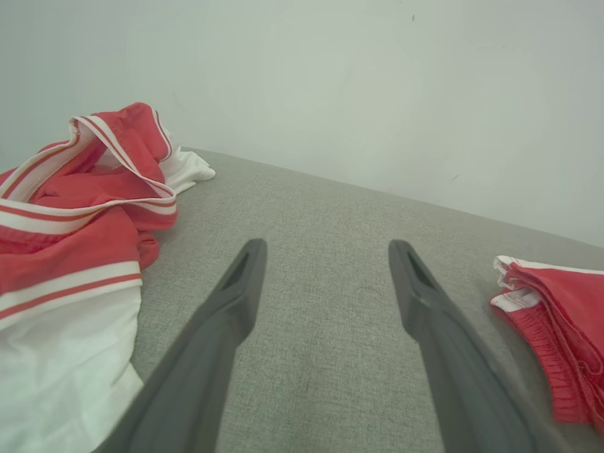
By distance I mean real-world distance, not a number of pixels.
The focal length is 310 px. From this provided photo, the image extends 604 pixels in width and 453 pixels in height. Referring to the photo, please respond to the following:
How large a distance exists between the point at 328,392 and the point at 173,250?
0.168 metres

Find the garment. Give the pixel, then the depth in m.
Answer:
(592, 309), 0.218 m

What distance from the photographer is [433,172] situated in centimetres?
61.8

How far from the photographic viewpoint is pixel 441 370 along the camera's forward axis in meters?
0.069

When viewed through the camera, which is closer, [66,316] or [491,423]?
[491,423]

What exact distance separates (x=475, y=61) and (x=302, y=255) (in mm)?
498

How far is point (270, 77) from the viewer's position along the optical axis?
1.878 feet

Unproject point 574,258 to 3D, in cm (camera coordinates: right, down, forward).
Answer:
(36.7, 4.2, 37.9)

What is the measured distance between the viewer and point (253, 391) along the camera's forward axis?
174 millimetres

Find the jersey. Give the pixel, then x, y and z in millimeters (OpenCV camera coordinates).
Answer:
(38,214), at (-151, -7, 177)

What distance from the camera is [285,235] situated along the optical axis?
0.299 metres

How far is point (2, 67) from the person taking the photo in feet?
2.026

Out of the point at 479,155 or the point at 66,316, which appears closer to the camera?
the point at 66,316

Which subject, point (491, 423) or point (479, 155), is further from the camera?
point (479, 155)

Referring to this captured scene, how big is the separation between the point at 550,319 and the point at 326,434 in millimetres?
183

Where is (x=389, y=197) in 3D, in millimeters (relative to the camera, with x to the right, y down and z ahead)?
(128, -43, 437)

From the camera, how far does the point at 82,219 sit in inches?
7.63

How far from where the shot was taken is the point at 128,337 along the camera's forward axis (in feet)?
0.599

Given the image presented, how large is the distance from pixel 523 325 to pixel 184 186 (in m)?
0.348
